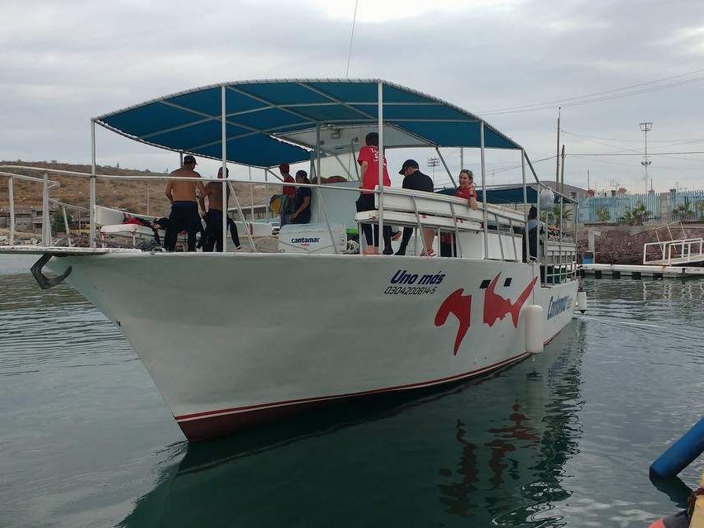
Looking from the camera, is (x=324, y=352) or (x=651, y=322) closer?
(x=324, y=352)

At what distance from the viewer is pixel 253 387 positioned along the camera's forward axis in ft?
23.5

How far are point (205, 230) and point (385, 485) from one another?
392 cm

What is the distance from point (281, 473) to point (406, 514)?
4.88ft

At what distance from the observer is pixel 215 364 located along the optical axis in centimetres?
689

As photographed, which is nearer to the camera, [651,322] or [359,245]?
[359,245]

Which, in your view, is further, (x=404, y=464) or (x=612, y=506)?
(x=404, y=464)

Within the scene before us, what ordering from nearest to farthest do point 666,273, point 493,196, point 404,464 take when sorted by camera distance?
1. point 404,464
2. point 493,196
3. point 666,273

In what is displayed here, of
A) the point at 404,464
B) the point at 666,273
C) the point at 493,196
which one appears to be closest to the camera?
the point at 404,464

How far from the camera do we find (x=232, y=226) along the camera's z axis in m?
8.00

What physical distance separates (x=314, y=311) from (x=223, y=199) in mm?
1608

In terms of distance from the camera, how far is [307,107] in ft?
29.6

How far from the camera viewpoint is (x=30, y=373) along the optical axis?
11.1 metres

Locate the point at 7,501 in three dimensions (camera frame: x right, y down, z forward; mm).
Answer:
(-3145, 2169, 5828)

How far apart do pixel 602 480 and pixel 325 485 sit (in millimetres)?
2709

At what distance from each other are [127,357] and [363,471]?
7.61 m

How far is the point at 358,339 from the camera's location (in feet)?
24.8

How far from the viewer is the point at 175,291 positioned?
21.3ft

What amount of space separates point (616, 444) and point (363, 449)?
2855 mm

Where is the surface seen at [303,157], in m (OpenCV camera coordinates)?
(-0.92, -2.03, 11.90)

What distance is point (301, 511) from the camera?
17.8 feet

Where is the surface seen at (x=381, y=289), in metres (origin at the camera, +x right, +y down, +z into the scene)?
(0.35, 0.31, 7.50)

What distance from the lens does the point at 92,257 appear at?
639cm
